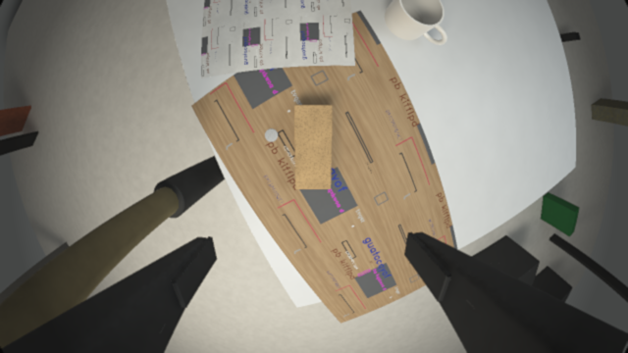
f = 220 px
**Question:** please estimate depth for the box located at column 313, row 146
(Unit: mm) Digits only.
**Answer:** 380

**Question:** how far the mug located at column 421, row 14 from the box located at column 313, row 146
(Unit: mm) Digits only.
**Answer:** 354

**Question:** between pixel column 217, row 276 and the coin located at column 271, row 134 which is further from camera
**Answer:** pixel column 217, row 276

